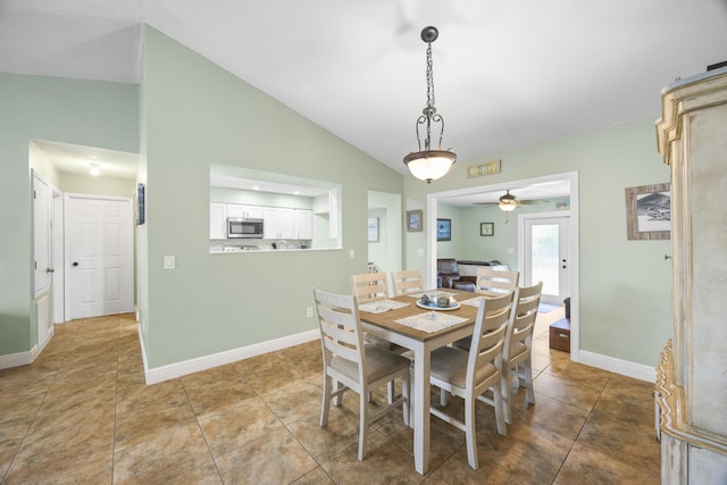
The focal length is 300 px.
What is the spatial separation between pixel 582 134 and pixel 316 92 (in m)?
2.71

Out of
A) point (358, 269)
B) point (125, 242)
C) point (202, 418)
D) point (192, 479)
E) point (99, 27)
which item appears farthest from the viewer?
point (125, 242)

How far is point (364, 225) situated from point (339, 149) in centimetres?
107

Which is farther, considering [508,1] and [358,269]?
[358,269]

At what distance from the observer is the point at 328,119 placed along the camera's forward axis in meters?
3.56

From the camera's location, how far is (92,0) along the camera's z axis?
227 cm

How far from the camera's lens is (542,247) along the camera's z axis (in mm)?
6105

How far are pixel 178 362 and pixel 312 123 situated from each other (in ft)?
9.65

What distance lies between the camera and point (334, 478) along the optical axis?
1.57 meters

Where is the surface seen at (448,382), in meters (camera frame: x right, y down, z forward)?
(0.49, 0.82, 1.74)

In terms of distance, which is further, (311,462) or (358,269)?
(358,269)

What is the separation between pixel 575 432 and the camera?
194 centimetres

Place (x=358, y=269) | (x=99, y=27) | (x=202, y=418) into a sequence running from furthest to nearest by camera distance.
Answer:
(x=358, y=269) → (x=99, y=27) → (x=202, y=418)

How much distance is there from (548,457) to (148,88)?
3992 mm

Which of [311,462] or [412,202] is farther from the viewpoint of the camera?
[412,202]

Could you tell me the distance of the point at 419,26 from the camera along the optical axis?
7.03 feet

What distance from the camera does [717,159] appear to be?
653mm

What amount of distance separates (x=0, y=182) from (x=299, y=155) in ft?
9.30

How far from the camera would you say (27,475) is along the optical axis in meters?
1.61

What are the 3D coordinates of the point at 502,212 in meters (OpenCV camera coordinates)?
(3.10, -0.66, 6.64)

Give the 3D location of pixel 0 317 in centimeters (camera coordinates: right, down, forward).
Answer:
(-354, 73, 291)

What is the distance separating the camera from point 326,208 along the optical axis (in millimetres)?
6363

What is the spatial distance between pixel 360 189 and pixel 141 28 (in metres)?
2.70
